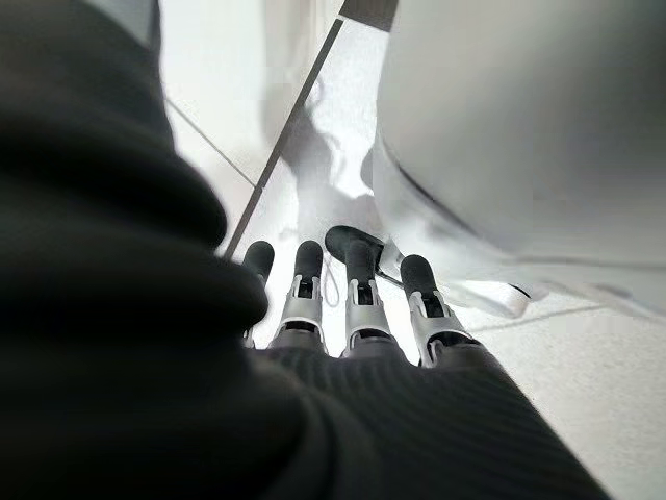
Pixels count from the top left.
**Question:** How far is pixel (312, 102) from where the picture was taken?
**Answer:** Pixel (312, 102) sits about 63.2 cm away.

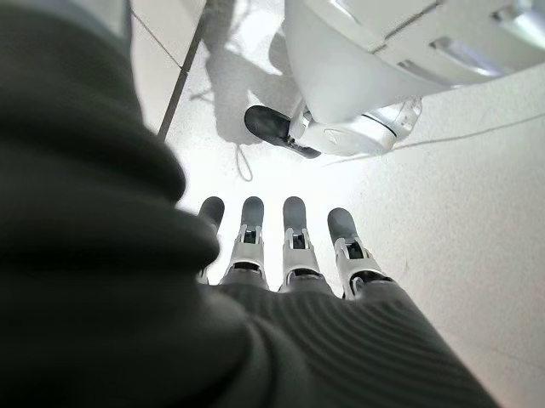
**Question:** How far is pixel (243, 173) from where the picture was taken?
**Answer:** Pixel (243, 173) sits about 58.6 cm away.

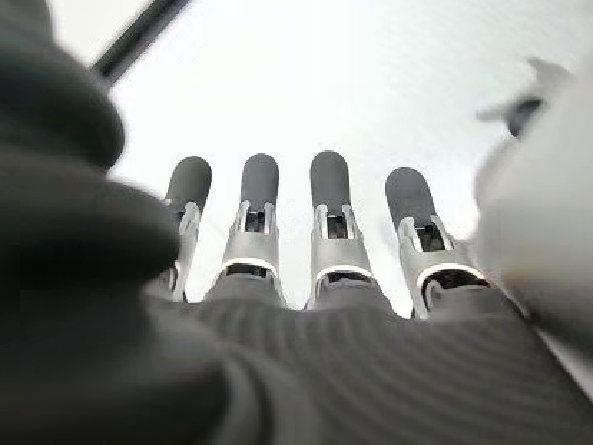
**Question:** How far is pixel (373, 170) from where the picture was taken?
**Answer:** Pixel (373, 170) sits about 65.9 cm away.

